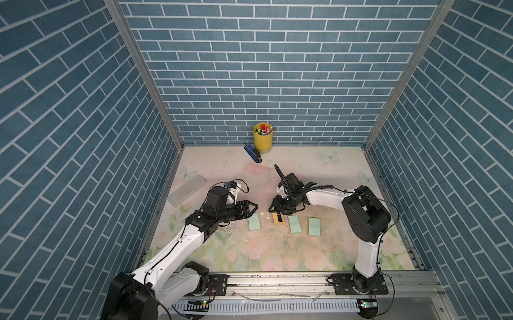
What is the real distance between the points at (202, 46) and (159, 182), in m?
0.704
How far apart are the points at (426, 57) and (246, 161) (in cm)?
96.3
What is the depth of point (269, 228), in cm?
90.5
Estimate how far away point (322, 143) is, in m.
1.274
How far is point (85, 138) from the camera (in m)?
0.610
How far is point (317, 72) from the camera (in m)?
0.914
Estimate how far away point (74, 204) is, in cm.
57.6
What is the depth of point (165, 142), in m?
1.130
